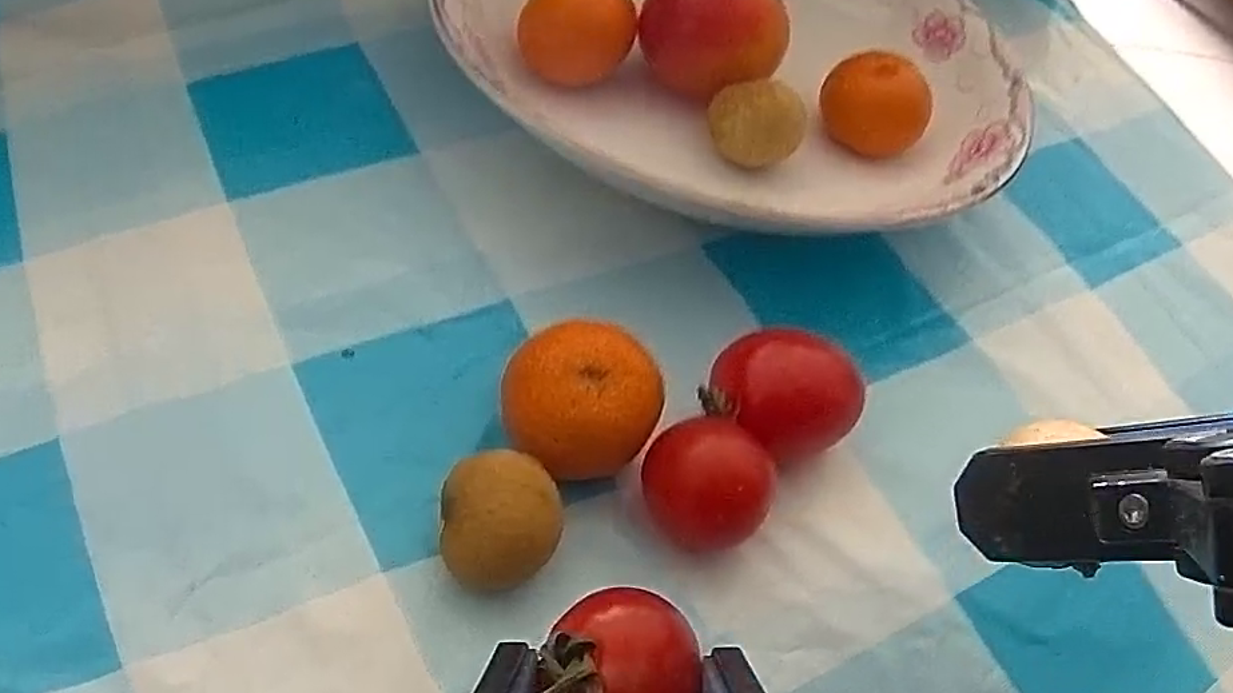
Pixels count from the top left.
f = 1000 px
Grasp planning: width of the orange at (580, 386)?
Just about 3.2 centimetres.
